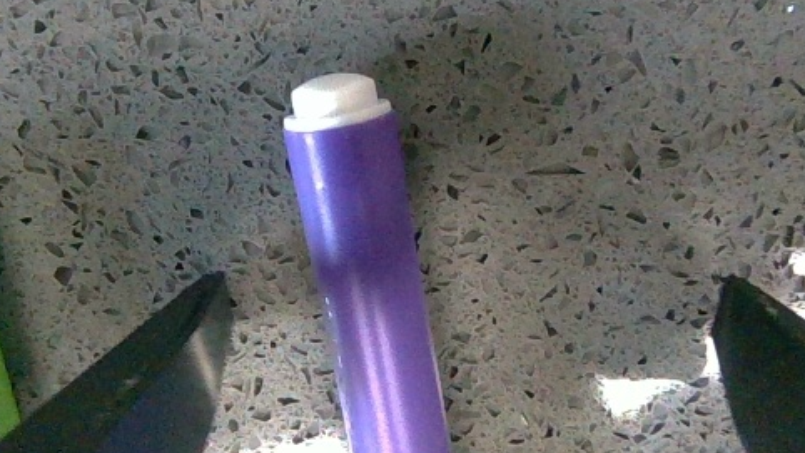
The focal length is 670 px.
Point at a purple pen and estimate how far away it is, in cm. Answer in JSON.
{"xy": [346, 161], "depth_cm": 8.8}
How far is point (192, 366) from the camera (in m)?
0.087
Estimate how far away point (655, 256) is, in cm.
10.3
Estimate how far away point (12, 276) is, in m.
0.104
